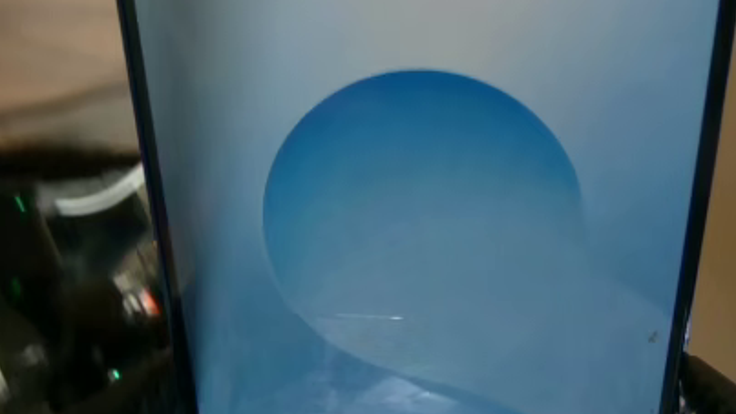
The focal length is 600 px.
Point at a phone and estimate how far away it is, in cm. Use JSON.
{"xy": [426, 19], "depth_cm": 7.2}
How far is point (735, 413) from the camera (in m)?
0.072
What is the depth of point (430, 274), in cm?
8.3
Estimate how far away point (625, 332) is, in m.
0.084
